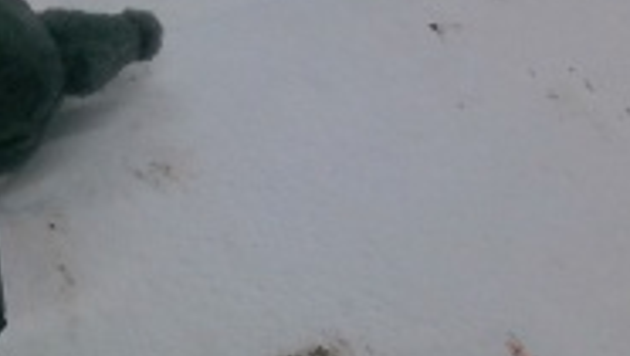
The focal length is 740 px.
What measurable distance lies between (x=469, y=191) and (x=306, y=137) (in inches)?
2.05

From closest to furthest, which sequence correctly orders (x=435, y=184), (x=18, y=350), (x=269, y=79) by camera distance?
(x=18, y=350) < (x=435, y=184) < (x=269, y=79)

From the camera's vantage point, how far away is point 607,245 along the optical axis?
22.1 cm

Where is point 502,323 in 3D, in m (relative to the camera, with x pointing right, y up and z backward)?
(0.048, -0.038, -0.196)

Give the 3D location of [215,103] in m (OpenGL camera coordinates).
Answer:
(-0.032, 0.024, -0.233)

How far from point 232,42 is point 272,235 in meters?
0.085

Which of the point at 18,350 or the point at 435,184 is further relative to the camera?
the point at 435,184

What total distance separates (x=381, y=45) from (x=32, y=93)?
135 millimetres

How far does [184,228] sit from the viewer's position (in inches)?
7.82

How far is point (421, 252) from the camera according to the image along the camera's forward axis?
0.207 meters

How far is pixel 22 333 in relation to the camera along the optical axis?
170mm

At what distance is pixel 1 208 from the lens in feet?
0.630

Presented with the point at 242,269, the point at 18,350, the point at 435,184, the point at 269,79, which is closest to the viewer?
the point at 18,350

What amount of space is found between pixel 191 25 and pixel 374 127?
77mm

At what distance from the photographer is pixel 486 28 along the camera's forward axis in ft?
0.945

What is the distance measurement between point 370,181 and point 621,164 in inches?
3.46

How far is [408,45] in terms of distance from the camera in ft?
0.895

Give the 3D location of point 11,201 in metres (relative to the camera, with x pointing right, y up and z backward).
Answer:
(-0.082, -0.006, -0.194)

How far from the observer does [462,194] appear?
0.739ft

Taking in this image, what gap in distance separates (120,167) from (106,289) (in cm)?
4.1

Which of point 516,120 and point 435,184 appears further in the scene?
point 516,120

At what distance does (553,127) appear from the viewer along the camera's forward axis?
0.254m
